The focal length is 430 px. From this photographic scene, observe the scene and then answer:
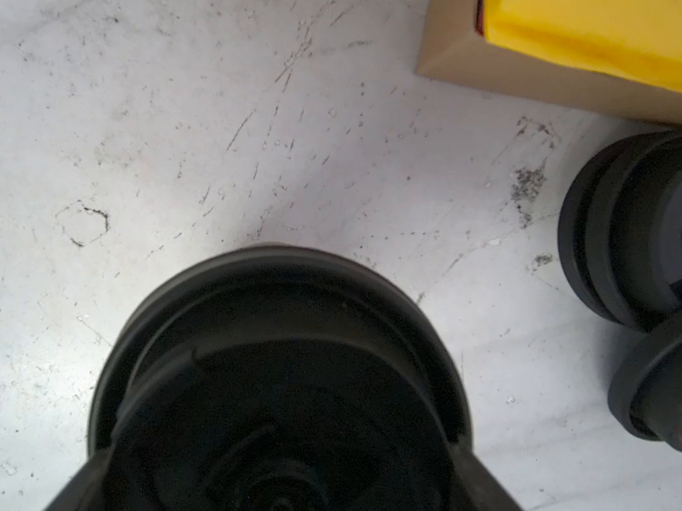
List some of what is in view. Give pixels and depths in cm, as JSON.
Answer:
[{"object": "black lid", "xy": [277, 343], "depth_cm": 7.7}]

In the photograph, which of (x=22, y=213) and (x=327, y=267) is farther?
(x=22, y=213)

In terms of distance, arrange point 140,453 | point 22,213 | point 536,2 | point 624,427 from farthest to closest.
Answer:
point 624,427 → point 22,213 → point 536,2 → point 140,453

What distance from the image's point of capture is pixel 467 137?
0.713 feet

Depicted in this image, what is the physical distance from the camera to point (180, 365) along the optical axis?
7.4 centimetres

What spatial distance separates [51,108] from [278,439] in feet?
0.608

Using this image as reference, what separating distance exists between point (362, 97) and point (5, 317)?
0.653 feet

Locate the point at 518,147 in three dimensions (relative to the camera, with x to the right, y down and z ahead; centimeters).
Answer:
(8.3, -5.0, 22.3)

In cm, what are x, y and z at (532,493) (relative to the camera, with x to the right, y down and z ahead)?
(9.6, 11.5, 25.2)

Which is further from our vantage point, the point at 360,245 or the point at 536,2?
the point at 360,245

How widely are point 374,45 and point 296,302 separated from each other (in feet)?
0.513

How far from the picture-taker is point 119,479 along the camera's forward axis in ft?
0.252

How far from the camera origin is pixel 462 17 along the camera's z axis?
160 mm

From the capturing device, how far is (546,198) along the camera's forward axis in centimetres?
22.9

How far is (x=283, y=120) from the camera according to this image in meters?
0.200

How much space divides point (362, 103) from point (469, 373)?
0.137 m

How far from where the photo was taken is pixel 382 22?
0.202 m

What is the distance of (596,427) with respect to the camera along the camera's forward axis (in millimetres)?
252
